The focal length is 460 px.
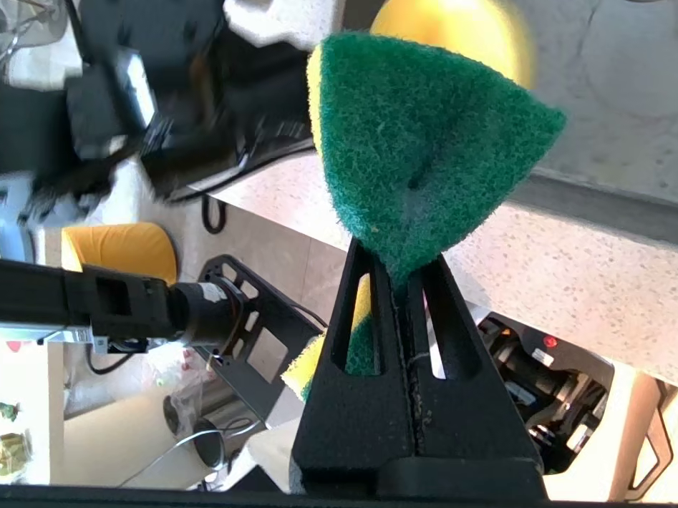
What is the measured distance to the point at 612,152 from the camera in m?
0.521

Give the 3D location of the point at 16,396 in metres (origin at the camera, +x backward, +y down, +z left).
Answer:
(-1.438, 0.445, 1.006)

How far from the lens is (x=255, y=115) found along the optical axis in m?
0.286

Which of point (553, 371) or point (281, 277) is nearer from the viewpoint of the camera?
point (553, 371)

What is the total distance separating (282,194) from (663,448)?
91.8cm

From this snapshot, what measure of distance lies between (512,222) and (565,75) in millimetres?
259

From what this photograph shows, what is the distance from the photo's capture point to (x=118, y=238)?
2.187 metres

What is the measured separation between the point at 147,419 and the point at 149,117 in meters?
2.071

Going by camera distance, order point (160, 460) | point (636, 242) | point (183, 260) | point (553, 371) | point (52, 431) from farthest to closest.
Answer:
point (183, 260)
point (160, 460)
point (52, 431)
point (553, 371)
point (636, 242)

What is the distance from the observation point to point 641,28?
0.488m

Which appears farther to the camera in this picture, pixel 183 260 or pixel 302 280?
pixel 183 260

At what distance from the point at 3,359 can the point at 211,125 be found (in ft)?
5.250

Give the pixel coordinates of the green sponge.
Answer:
(417, 141)

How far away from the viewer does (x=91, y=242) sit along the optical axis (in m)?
2.068

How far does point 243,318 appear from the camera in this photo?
2.106ft

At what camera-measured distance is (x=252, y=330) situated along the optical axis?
644mm

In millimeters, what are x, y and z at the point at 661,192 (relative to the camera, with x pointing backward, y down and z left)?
(-496, -68, -354)

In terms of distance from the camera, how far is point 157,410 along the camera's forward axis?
2.089 metres
